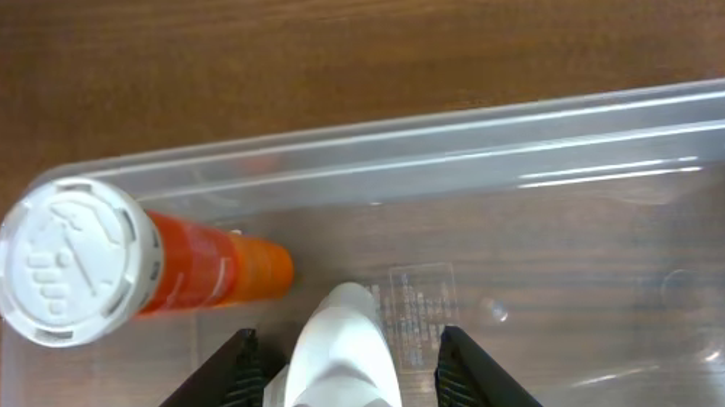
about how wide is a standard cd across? about 12 cm
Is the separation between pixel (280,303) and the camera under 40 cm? Yes.
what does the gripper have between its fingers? a smooth white rounded object
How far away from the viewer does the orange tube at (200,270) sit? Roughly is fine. 13 cm.
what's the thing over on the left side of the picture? it's an orange pill bottle with a white cap.
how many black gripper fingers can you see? two
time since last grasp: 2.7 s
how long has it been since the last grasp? it's been 2.7 seconds since the last grasp.
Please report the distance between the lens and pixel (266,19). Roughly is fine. 25 cm.
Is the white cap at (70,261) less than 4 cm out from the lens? No.
